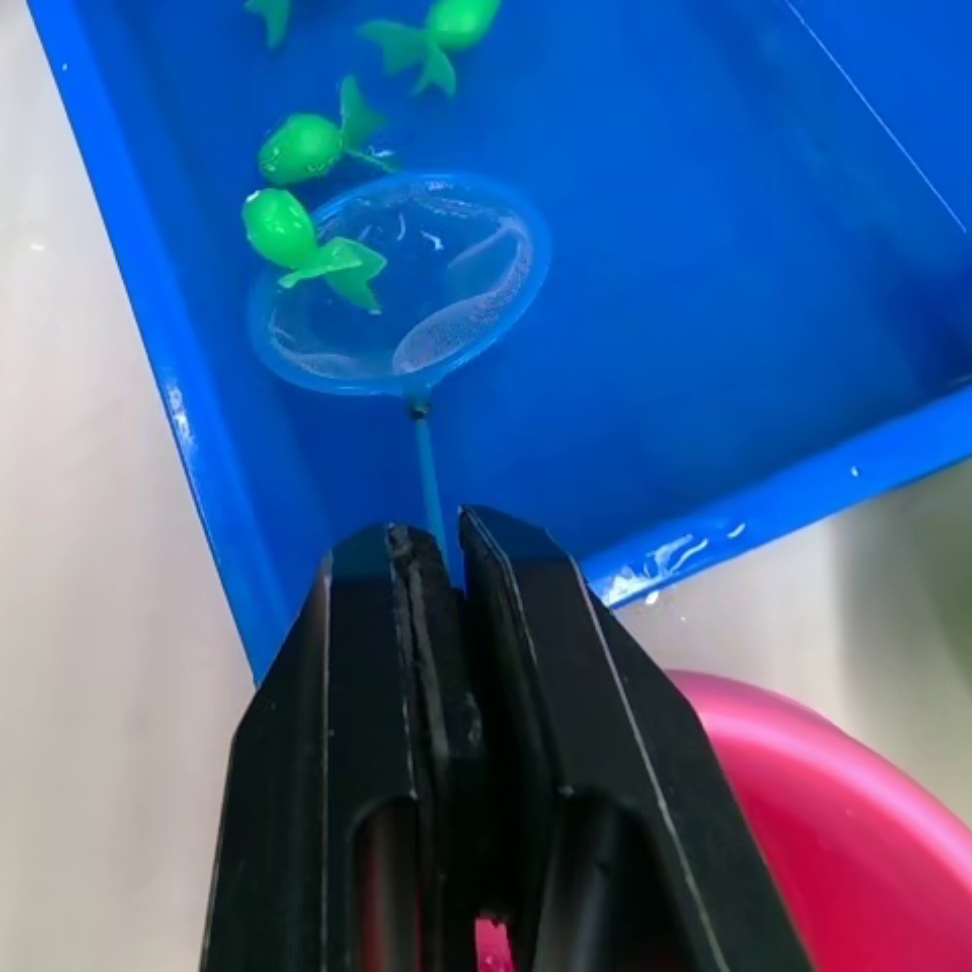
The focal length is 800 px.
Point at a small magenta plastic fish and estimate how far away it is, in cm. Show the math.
Pixel: (308, 142)
Edges: (268, 138), (386, 119)
Size in pixels = sqrt((386 - 268)^2 + (138 - 119)^2) = 120 px
Physical size ≈ 3.4 cm
Depth = focal length * physical size / size in pixels = 800 * 3.4 / 120 = 22.7 cm
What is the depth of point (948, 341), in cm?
18.7
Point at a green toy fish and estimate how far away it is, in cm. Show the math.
Pixel: (276, 221)
Edges: (243, 210), (378, 303)
Size in pixels = sqrt((378 - 243)^2 + (303 - 210)^2) = 164 px
Physical size ≈ 3.9 cm
Depth = focal length * physical size / size in pixels = 800 * 3.9 / 164 = 19.0 cm
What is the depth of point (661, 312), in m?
0.199
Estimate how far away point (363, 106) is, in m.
0.221
